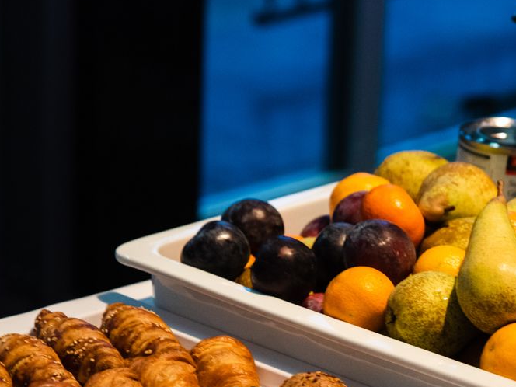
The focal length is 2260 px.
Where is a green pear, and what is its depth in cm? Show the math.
Pixel: (499, 274)
Edges: (488, 203), (507, 322)
Size in pixels = √((507 − 488)² + (322 − 203)²) = 121 px
Real size ≈ 9.2 cm
Distance from the camera = focal length × real size / size in pixels = 2260 × 9.2 / 121 = 171.8 cm
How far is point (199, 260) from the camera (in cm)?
189.8
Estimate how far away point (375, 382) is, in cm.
178.7
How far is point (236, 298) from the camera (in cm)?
184.5
